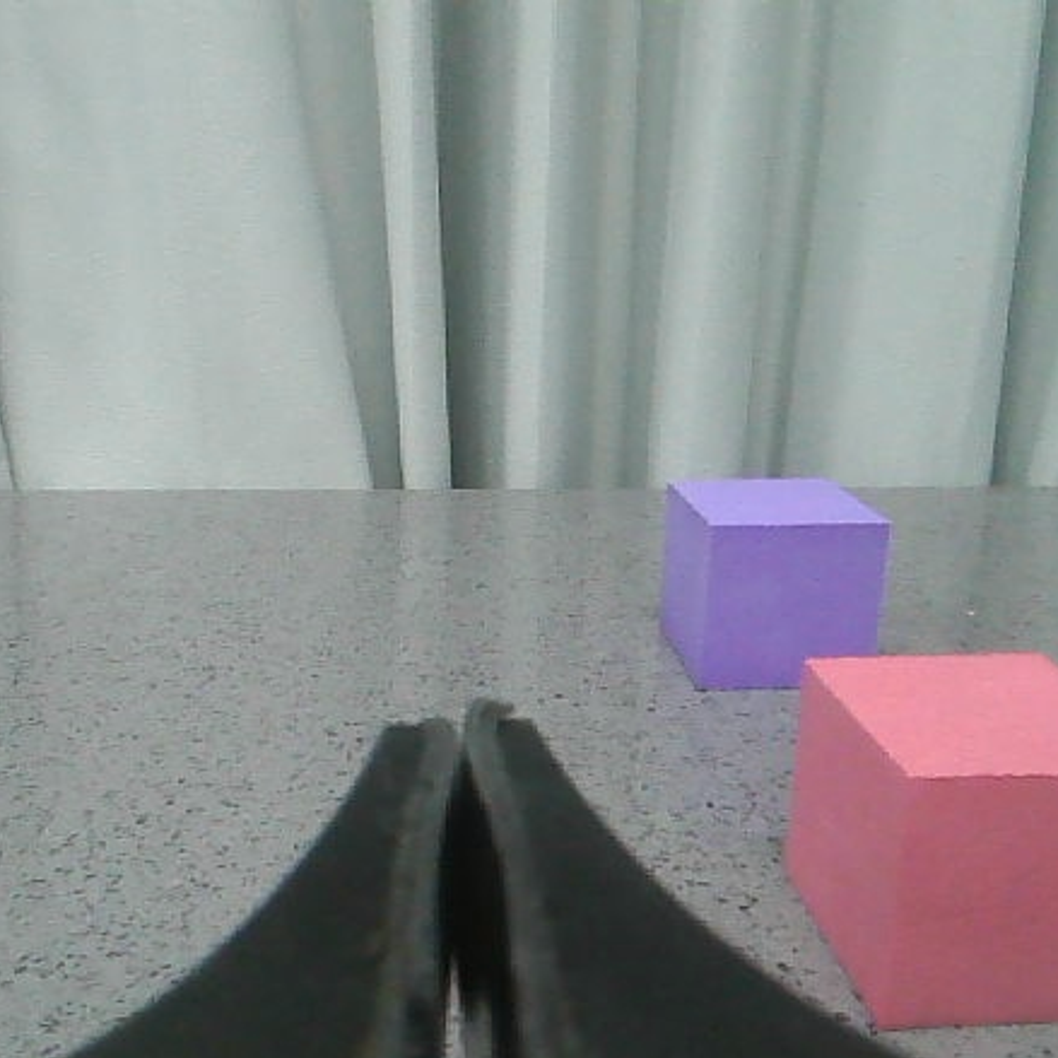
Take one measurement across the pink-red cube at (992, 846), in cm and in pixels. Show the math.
Physical span ≈ 8.1 cm
Opposite edges: (988, 656), (996, 1020)
Span in the image = √((996 − 988)² + (1020 − 656)²) = 364 px
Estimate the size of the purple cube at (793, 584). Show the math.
Physical span ≈ 8.0 cm
Opposite edges: (663, 584), (883, 584)
Span in the image = 883 − 663 = 220 px
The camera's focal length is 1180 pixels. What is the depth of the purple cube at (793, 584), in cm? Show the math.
Depth = focal length × physical span ÷ span in the image = 1180 × 8.0 ÷ 220 = 42.9 cm
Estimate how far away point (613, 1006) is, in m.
0.07
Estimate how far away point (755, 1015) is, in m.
0.07
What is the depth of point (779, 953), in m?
0.27
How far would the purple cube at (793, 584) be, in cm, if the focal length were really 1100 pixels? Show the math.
Depth = focal length × physical span ÷ span in the image = 1100 × 8.0 ÷ 220 = 40.0 cm
